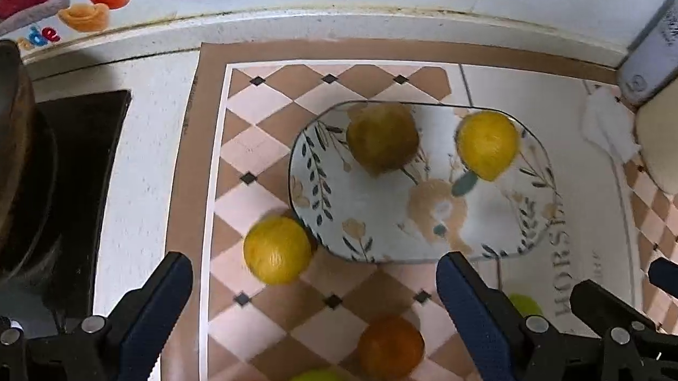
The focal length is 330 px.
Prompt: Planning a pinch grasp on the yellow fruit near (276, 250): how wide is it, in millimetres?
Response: roughly 57 millimetres

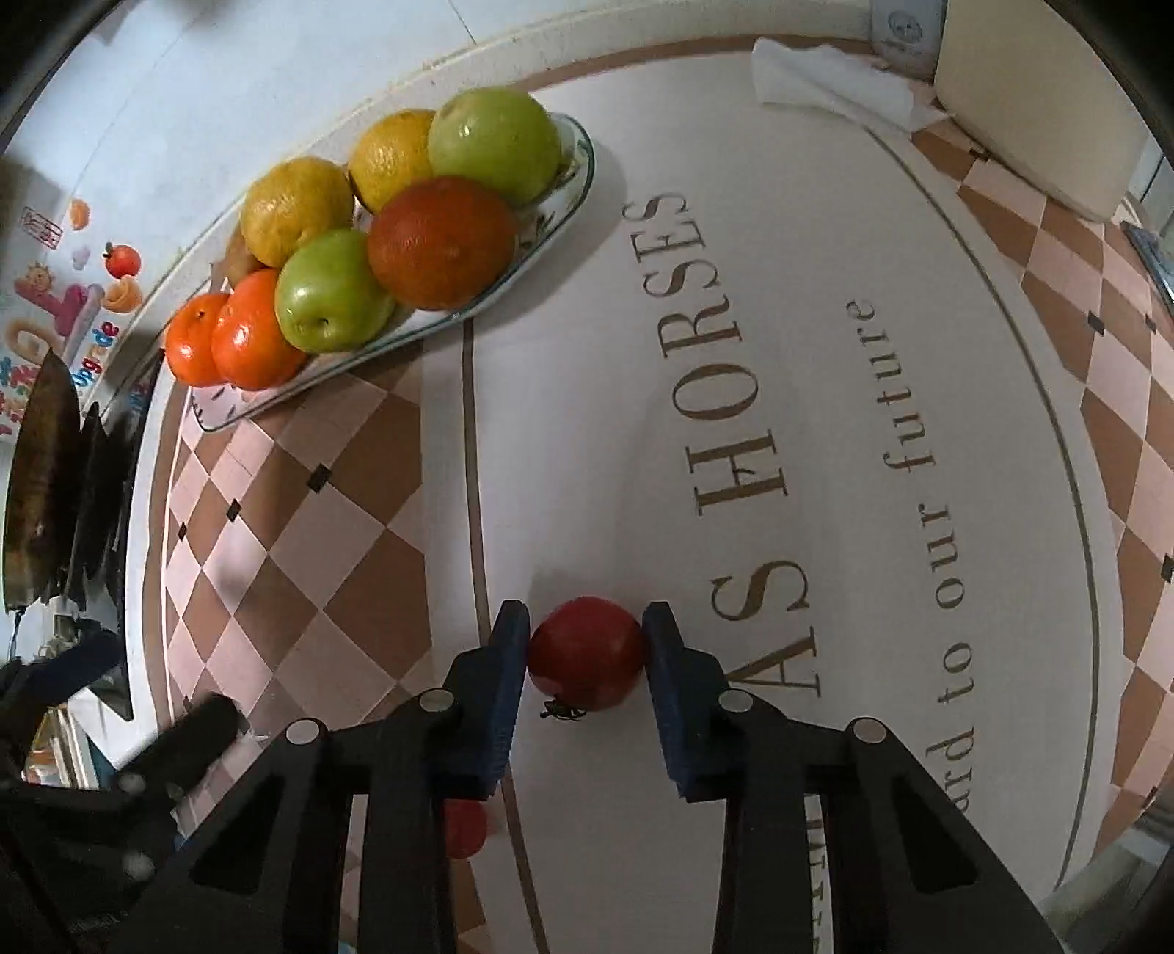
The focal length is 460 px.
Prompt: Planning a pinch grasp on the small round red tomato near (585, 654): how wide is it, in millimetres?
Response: roughly 30 millimetres

